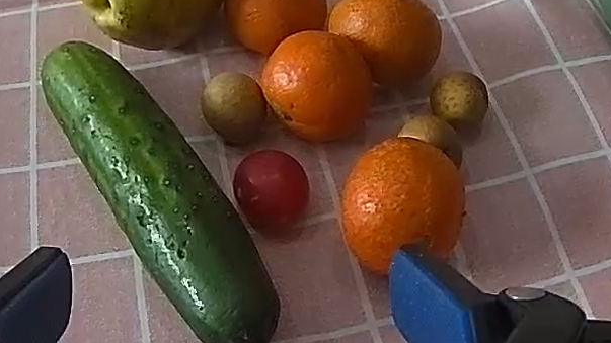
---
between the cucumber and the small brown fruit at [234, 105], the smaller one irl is the small brown fruit.
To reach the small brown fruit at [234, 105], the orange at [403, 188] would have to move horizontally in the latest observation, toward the left.
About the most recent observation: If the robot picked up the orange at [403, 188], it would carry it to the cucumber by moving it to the left in the frame.
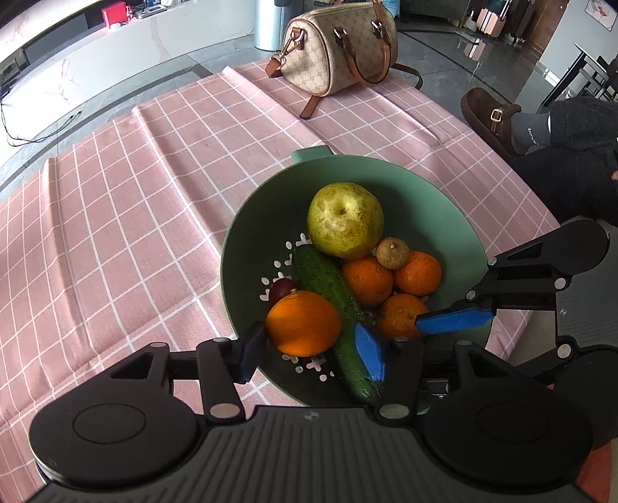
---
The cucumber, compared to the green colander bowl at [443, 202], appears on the left side in the image.
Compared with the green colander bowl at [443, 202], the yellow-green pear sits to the left in the photo.
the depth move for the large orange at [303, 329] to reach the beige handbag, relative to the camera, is farther
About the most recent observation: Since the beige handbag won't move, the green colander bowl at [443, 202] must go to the left in the image to meet it.
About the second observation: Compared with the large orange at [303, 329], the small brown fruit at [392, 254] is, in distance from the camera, farther.
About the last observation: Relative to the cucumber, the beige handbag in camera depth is farther.
